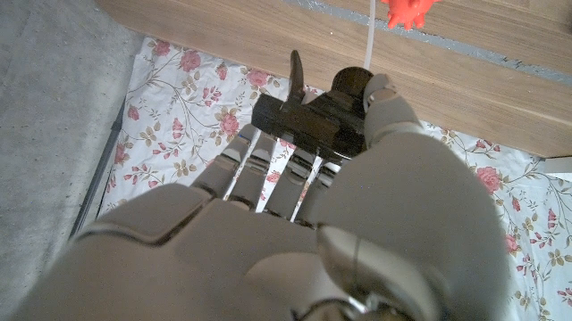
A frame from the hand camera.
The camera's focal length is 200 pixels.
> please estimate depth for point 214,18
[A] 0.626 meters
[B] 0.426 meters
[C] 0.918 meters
B
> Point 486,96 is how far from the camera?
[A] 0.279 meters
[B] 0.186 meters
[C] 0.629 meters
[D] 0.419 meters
D
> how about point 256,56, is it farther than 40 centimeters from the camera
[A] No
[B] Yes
B
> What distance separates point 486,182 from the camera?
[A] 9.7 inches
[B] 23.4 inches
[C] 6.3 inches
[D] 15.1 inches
B
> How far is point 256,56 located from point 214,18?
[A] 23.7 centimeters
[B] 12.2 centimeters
B
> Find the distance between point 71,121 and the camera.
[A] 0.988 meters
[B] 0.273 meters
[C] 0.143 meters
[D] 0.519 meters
D
